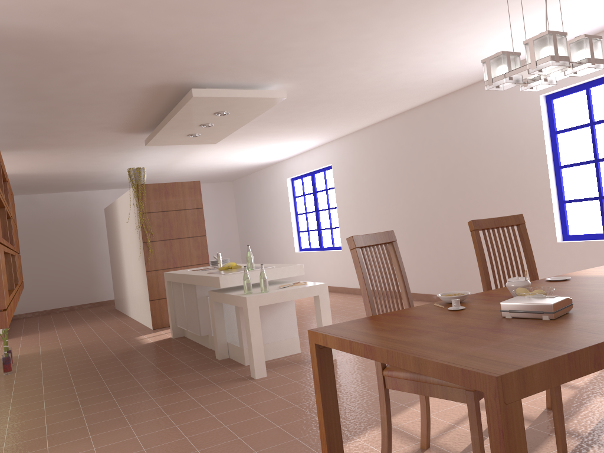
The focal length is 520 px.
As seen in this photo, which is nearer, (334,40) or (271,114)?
(334,40)

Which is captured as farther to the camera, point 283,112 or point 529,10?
point 283,112

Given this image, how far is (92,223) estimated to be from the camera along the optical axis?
11276 millimetres

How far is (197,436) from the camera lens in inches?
119

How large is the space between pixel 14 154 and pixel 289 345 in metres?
4.48

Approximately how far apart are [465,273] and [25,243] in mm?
8810

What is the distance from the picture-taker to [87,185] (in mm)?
10385

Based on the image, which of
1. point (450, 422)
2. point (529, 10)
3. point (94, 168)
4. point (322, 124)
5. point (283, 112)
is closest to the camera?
point (450, 422)

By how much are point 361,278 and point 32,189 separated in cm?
945

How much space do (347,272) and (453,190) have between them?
2790mm

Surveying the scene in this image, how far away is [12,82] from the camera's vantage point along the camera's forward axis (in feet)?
13.1

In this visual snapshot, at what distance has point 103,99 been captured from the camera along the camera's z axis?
4.73m

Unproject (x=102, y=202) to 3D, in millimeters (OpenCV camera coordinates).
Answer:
(-4339, -534, 11402)

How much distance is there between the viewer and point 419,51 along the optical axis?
14.5 feet

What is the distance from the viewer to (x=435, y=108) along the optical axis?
250 inches

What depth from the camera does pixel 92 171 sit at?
8.71m

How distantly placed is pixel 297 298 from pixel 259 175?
7239 mm

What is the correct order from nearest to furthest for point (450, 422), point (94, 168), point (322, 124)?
point (450, 422), point (322, 124), point (94, 168)

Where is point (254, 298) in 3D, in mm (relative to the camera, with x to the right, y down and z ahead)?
(-373, 568, 4112)

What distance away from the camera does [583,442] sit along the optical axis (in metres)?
2.38

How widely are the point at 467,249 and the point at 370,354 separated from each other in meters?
4.83

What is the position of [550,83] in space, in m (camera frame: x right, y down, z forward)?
(1.00, -0.58, 2.10)

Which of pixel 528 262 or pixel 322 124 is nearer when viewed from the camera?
pixel 528 262
